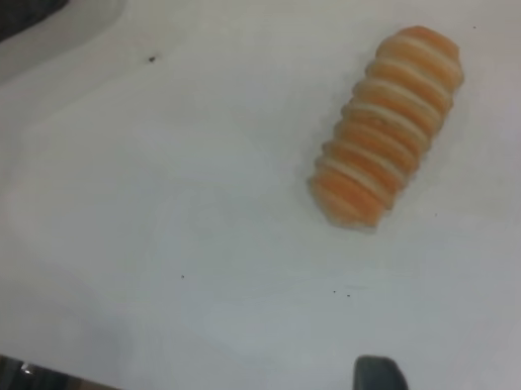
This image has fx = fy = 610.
how long the bread is? Use inches. -> Approximately 5.9 inches.
How much jaw opening does the bread require? Use inches. -> Approximately 2.4 inches.
